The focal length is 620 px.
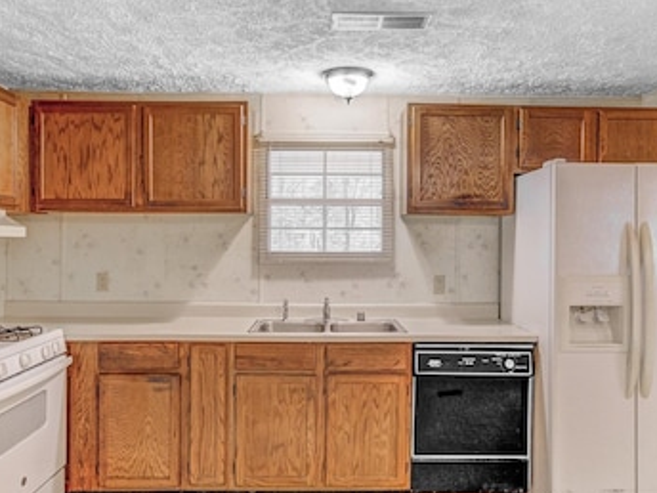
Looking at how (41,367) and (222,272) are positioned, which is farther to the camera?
(222,272)

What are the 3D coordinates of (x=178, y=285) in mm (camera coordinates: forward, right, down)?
(3934, -948, 245)

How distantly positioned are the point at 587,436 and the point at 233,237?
2.29 meters

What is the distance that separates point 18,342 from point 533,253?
256 cm

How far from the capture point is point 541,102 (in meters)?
3.84

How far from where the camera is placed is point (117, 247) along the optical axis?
3.93 meters

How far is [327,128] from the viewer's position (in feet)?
12.8

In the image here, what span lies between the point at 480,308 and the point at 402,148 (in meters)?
1.14

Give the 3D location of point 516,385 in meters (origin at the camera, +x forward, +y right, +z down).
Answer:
(3.29, 1.00, 0.73)

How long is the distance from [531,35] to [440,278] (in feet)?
5.62

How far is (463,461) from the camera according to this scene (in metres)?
3.31

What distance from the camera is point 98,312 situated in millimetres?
3905

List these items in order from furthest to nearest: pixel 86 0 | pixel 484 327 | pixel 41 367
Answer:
pixel 484 327
pixel 41 367
pixel 86 0

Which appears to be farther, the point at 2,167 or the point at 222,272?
the point at 222,272

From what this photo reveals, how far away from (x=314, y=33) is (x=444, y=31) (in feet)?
1.86

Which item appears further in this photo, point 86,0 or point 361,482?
point 361,482

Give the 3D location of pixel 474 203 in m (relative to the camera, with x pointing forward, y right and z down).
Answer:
(3.63, 0.86, -0.26)

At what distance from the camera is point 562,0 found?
90.9 inches

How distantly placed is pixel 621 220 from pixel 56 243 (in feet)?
10.8

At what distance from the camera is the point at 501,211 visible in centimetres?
362

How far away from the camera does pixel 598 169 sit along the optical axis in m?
2.99

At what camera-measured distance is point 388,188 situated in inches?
155

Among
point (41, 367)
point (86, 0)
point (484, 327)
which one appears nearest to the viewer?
point (86, 0)
